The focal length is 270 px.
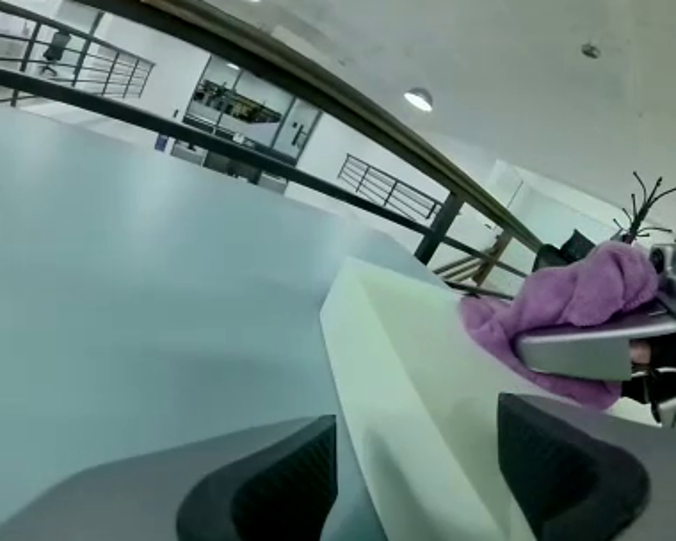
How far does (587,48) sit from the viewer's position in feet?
5.356

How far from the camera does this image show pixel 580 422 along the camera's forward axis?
4.6 centimetres

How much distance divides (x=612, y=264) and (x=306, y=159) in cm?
759.5

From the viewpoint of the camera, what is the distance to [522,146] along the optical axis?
3.451m

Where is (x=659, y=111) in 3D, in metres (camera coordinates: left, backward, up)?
(-3.589, -1.400, 2.045)

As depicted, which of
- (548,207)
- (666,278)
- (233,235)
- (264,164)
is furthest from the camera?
(548,207)

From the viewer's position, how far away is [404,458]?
0.113 m

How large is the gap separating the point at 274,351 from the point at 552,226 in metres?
5.432

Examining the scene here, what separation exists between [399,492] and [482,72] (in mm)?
4778

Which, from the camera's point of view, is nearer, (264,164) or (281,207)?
(281,207)

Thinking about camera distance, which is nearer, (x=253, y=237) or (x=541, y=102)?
(x=253, y=237)

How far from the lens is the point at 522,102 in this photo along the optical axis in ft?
9.749

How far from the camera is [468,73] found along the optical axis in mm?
3320

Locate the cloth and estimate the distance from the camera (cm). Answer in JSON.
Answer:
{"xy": [559, 303], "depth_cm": 12.7}

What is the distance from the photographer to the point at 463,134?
4.314m

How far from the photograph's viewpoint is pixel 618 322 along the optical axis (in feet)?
0.311

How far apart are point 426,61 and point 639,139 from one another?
3.545 m

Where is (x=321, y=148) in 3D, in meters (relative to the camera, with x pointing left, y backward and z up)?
(0.550, -6.856, 3.143)
